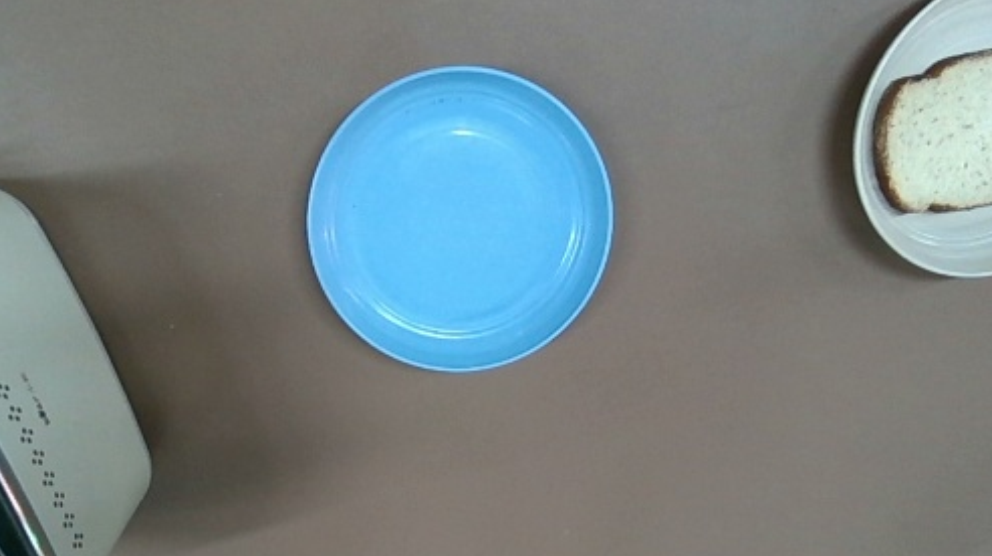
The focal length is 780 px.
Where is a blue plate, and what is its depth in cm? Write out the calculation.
Pixel: (460, 216)
Edges: (309, 218), (611, 218)
Size in pixels = 611 - 309 = 302 px
Actual size ≈ 19.8 cm
Distance from the camera = focal length · actual size / size in pixels = 780 · 19.8 / 302 = 51.1 cm
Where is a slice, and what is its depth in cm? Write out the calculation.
Pixel: (966, 129)
Edges: (960, 56), (989, 204)
Size in pixels = √((989 - 960)² + (204 - 56)²) = 151 px
Actual size ≈ 10.1 cm
Distance from the camera = focal length · actual size / size in pixels = 780 · 10.1 / 151 = 52.2 cm
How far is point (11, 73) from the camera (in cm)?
48.5
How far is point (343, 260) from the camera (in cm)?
52.1
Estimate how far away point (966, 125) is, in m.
0.510
